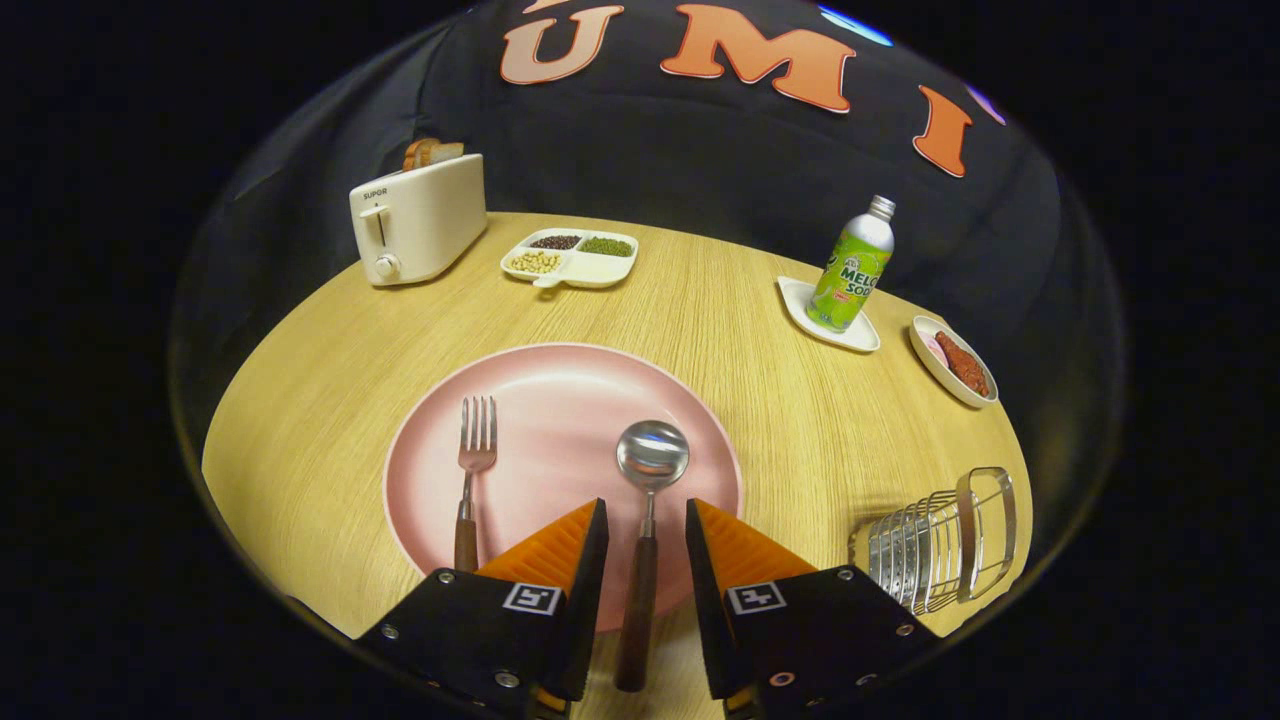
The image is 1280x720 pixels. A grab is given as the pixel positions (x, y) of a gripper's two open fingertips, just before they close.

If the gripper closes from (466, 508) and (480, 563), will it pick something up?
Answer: No

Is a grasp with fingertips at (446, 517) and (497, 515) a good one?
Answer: Yes

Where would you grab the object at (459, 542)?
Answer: [[445, 509], [498, 507]]

